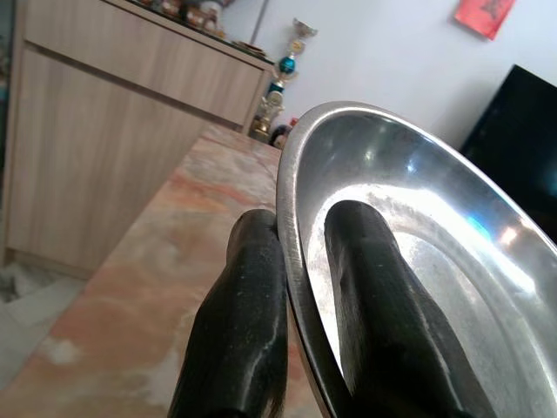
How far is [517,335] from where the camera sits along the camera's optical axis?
178mm

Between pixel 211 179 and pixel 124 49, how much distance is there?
1.738 ft

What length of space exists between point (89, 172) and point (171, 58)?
38.6cm

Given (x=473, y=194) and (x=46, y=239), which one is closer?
(x=473, y=194)

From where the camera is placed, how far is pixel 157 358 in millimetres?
232

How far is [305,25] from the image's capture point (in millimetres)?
1282

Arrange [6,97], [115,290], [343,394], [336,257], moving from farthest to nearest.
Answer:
[6,97], [115,290], [336,257], [343,394]

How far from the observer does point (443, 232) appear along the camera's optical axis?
0.656 feet

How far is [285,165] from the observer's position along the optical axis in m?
0.104

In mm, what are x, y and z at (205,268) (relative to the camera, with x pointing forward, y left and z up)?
(335, 73, -57)

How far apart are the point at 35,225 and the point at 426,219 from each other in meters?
1.141

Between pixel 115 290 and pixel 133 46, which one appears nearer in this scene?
pixel 115 290

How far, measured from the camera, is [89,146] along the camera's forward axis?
36.24 inches

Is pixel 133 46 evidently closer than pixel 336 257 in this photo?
No

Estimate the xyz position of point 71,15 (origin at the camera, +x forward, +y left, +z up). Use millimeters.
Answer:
(803, 484, 445)

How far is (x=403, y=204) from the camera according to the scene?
0.193m

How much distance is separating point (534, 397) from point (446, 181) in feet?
0.363

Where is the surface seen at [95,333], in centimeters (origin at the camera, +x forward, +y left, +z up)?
(22.9, 12.2, -8.2)

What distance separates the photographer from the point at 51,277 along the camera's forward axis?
111.6cm

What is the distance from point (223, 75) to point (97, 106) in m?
0.331

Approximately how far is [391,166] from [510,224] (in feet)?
0.265

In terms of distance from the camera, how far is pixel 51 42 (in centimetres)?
82.4

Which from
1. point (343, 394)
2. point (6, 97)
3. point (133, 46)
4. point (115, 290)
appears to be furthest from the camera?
point (6, 97)
